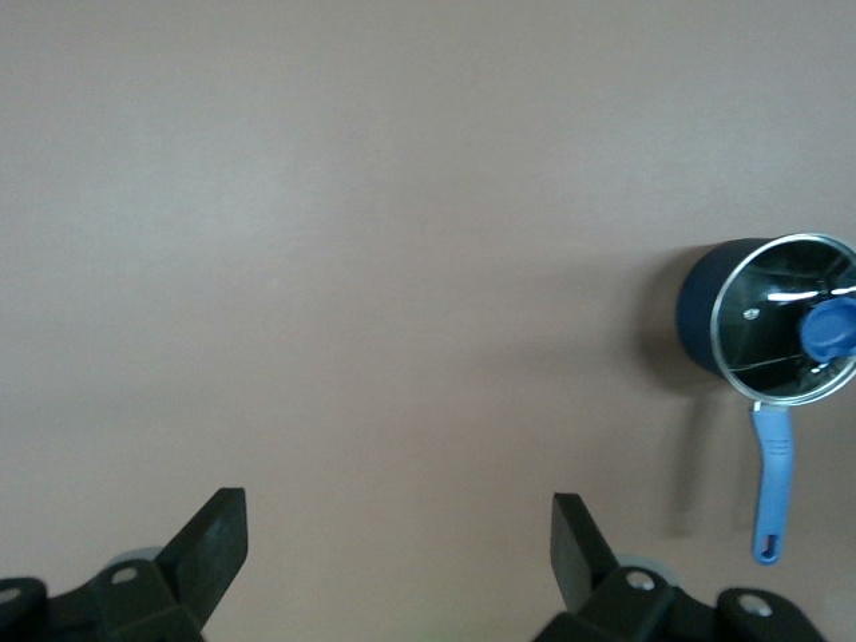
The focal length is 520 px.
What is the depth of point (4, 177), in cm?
52.6
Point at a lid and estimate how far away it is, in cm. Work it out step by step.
Position in the image: (797, 273)
Edges: (783, 237), (783, 403)
Size in the image = 403 − 237 = 166 px
Physical size ≈ 16.7 cm
Depth = focal length × physical size ÷ size in the image = 520 × 16.7 ÷ 166 = 52.3 cm
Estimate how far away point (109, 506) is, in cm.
59.2
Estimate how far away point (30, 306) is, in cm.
55.0
